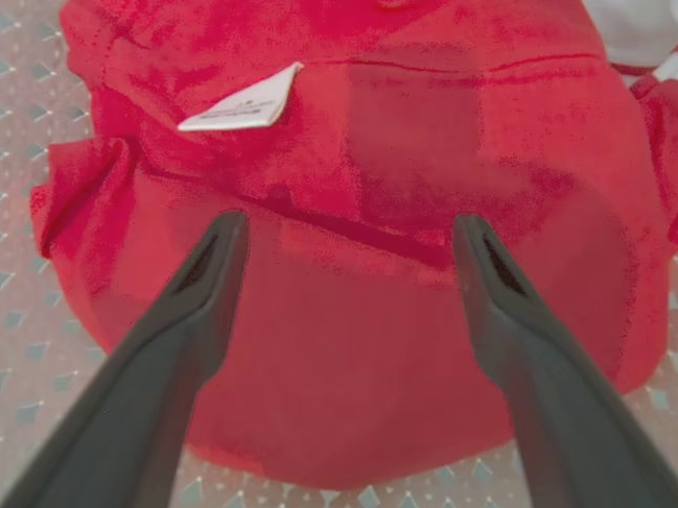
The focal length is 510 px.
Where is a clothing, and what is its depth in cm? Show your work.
Location: (378, 155)
Edges: (90, 89), (666, 293)
Span in the image = sqrt((666 - 90)**2 + (293 - 89)**2) = 611 px
Real span ~ 18.7 cm
Distance = focal length * real span / span in the image = 510 * 18.7 / 611 = 15.6 cm
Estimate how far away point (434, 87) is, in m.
0.156
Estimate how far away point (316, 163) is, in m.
0.157
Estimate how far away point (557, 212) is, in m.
0.148
